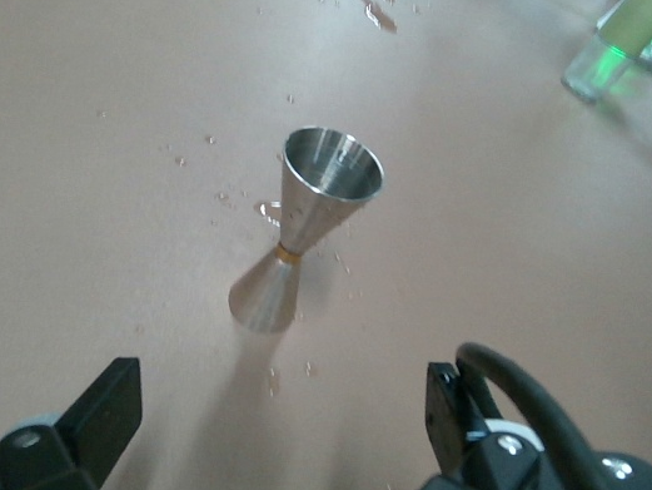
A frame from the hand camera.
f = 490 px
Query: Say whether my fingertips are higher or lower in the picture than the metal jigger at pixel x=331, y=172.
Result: lower
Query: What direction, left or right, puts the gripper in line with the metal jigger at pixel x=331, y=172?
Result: right
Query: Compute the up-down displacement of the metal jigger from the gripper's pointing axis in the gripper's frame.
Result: up: 2.8 in
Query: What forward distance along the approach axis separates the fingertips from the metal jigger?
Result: 3.0 in
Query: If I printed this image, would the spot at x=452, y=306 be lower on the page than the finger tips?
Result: no
